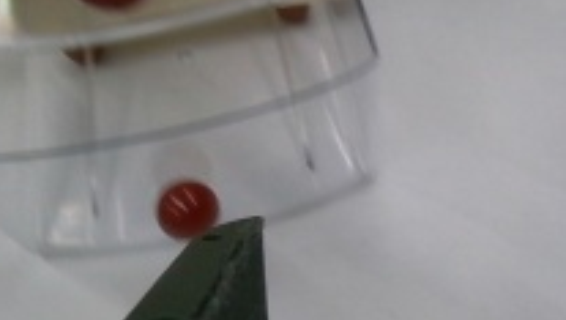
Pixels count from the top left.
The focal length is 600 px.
**Question:** Find out if the spot at (x=214, y=132) is farther than 100mm from the camera
a. No b. Yes
**Answer:** b. Yes

**Question:** The spot at (x=105, y=160) vs the spot at (x=455, y=190), which is nearer the lens?
a. the spot at (x=455, y=190) b. the spot at (x=105, y=160)
**Answer:** a. the spot at (x=455, y=190)

**Question:** I want to know how far the spot at (x=526, y=154) is from the camera.
a. 209mm b. 305mm c. 143mm d. 446mm
**Answer:** a. 209mm

**Question:** How far off is the spot at (x=25, y=266) from whoever took this picture?
a. 212mm b. 100mm
**Answer:** a. 212mm

